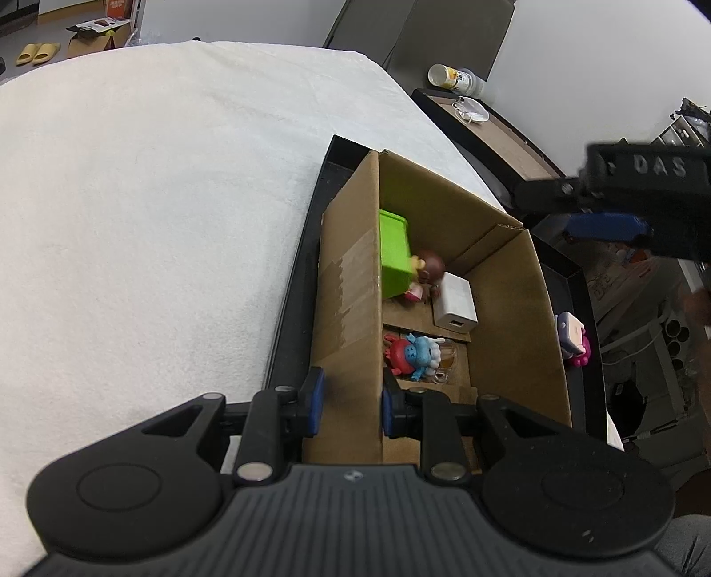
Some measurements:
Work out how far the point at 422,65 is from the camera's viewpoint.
65.2 centimeters
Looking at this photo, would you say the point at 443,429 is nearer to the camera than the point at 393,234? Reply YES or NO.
YES
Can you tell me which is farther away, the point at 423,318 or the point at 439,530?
The point at 423,318
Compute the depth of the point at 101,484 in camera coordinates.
4.4 centimeters
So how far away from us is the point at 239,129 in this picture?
30.3 centimeters
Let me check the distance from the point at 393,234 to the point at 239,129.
21.2 centimeters
